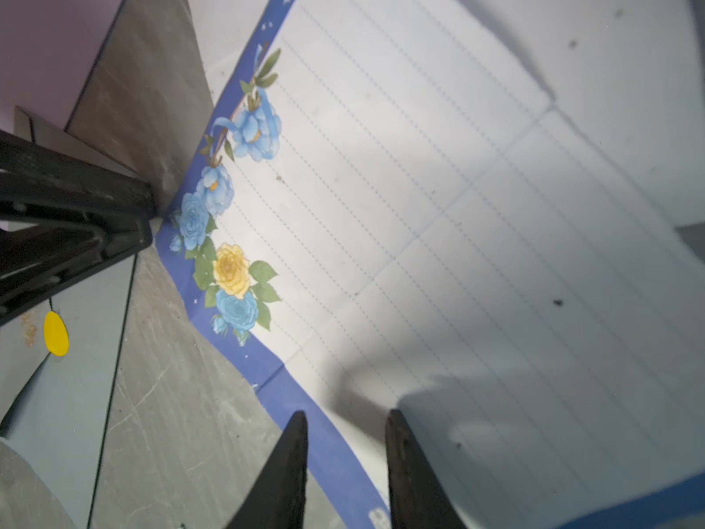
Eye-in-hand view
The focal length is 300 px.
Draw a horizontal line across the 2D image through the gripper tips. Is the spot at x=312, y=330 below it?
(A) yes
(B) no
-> (B) no
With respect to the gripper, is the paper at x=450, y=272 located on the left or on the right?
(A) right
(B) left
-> (A) right
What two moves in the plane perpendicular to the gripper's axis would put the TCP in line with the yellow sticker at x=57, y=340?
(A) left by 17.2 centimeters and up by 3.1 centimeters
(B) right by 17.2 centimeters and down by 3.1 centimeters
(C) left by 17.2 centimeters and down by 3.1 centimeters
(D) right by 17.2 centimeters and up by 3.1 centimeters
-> (C) left by 17.2 centimeters and down by 3.1 centimeters
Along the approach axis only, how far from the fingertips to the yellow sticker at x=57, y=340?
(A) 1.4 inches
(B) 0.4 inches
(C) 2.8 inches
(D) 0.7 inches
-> (C) 2.8 inches
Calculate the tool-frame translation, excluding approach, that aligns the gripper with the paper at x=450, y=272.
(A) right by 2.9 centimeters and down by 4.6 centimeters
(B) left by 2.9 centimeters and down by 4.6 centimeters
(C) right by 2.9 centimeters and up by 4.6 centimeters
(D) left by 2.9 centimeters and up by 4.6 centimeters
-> (C) right by 2.9 centimeters and up by 4.6 centimeters
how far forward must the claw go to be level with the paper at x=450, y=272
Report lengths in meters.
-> 0.013 meters
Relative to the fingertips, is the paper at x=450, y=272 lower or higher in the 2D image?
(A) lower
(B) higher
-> (B) higher
